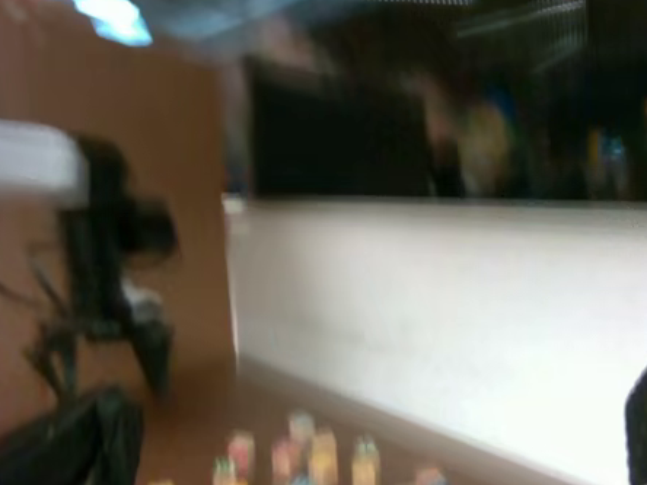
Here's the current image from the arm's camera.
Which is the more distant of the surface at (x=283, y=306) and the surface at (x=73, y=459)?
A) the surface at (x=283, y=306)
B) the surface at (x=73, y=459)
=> A)
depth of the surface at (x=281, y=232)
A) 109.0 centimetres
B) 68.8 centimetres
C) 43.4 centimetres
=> A)
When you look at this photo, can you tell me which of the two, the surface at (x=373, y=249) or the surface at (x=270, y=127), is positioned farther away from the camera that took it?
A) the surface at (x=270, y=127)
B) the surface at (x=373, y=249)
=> A)
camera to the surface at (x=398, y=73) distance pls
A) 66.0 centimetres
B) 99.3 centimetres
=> B)
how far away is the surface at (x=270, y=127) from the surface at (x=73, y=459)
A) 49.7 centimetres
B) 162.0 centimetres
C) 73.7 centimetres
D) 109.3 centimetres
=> D)
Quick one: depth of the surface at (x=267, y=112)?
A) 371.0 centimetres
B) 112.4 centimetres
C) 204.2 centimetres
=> B)
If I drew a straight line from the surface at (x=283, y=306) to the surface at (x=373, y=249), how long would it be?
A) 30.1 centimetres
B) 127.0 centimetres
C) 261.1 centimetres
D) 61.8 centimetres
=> A)
